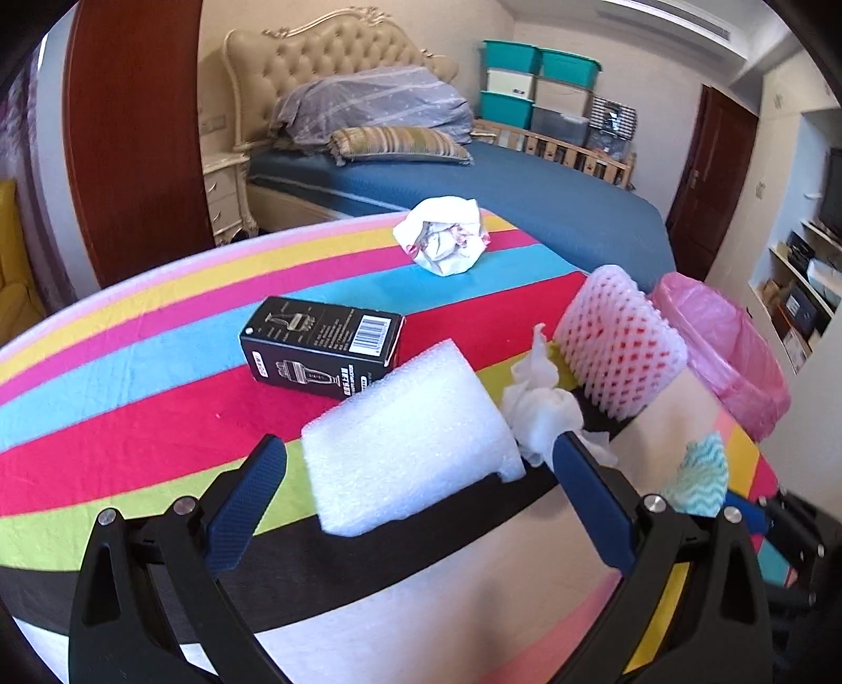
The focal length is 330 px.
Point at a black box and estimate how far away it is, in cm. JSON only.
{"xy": [321, 348], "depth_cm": 15.6}
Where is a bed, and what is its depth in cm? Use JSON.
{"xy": [527, 211], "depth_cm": 84.3}
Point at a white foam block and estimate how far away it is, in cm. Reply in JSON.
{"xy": [411, 448], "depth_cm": 11.8}
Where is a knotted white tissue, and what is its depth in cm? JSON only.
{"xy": [542, 416], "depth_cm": 14.3}
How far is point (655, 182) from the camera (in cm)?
265.2
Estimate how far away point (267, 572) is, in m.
0.11
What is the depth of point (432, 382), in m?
0.13
